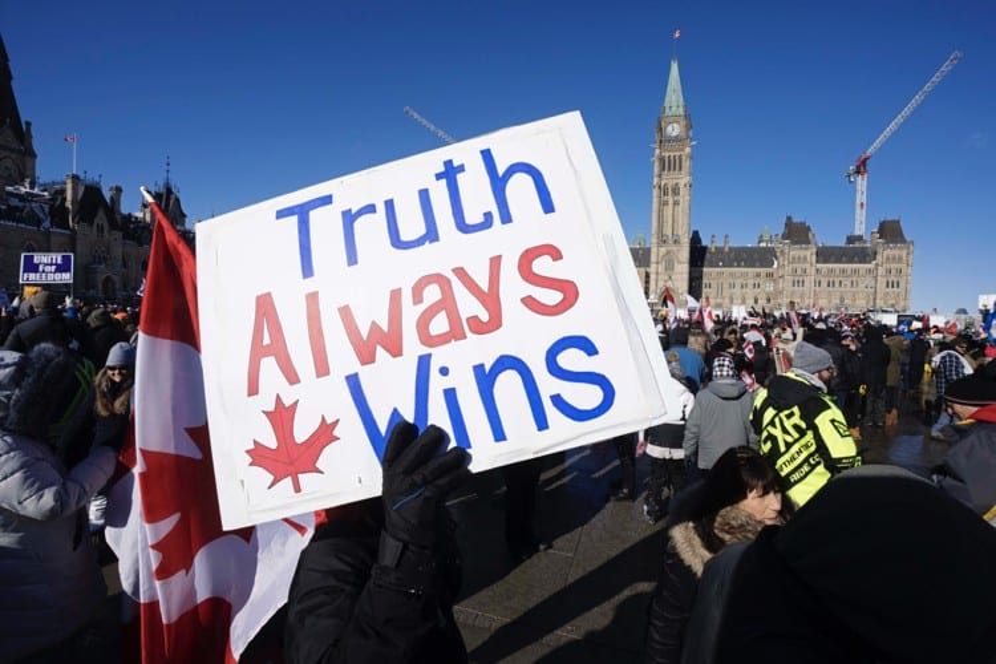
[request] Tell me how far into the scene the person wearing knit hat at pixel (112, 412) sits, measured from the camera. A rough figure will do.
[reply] roughly 398 centimetres
